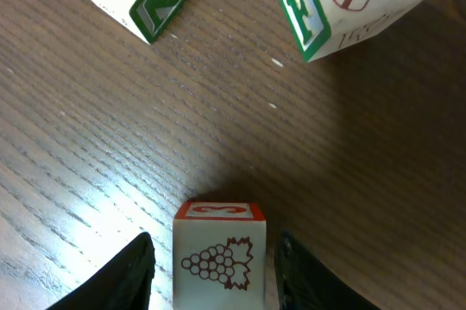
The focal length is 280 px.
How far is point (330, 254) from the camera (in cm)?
11.5
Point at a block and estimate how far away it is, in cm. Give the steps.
Location: (220, 251)
Endpoints: (173, 254), (265, 254)
Size in pixels = 265 - 173 = 92 px
True size ≈ 2.8 cm
Depth = focal length · true size / size in pixels = 280 · 2.8 / 92 = 8.5 cm
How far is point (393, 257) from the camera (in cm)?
11.4
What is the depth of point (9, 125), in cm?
12.3
